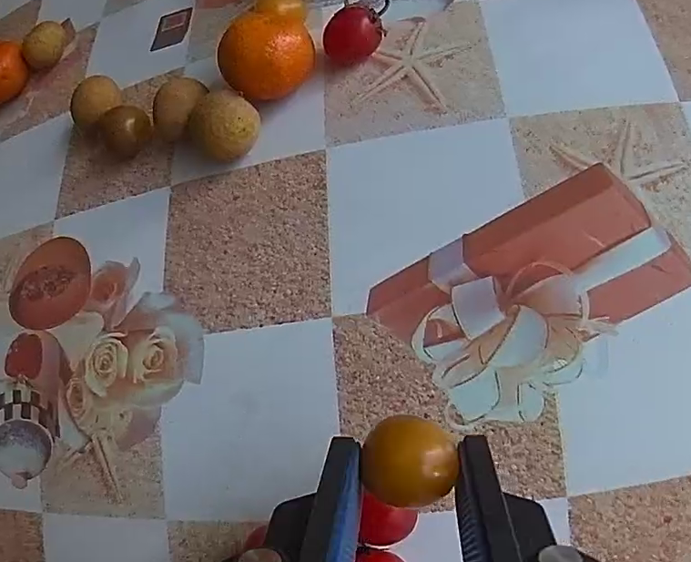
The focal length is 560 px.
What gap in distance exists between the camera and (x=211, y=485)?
173 mm

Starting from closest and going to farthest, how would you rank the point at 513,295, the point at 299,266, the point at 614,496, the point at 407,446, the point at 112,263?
the point at 407,446 → the point at 614,496 → the point at 513,295 → the point at 299,266 → the point at 112,263

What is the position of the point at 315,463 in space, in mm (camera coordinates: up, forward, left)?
(-56, 166, 10)

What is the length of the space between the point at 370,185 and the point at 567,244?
0.07 metres

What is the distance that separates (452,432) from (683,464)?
0.231 feet

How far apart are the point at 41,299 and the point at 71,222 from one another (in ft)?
0.12

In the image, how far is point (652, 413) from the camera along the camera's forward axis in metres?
0.14

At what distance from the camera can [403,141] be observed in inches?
7.56

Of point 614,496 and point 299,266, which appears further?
point 299,266

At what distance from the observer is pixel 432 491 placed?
0.11 m

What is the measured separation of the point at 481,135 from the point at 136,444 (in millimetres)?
162

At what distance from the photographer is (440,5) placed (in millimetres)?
209

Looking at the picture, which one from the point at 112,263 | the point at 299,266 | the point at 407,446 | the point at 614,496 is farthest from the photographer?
the point at 112,263

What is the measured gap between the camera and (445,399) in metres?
0.16

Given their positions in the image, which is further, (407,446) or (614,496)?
(614,496)

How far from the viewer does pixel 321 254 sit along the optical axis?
0.19m

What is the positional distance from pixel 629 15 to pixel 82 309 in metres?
0.25

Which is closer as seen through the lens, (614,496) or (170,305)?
(614,496)

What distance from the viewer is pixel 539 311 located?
161mm

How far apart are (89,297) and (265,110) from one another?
10.2 cm

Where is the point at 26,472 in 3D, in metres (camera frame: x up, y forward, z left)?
(-0.076, 0.197, 0.135)

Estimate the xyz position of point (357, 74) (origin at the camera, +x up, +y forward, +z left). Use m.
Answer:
(0.080, 0.207, -0.003)

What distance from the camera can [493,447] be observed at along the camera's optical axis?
15.3 centimetres
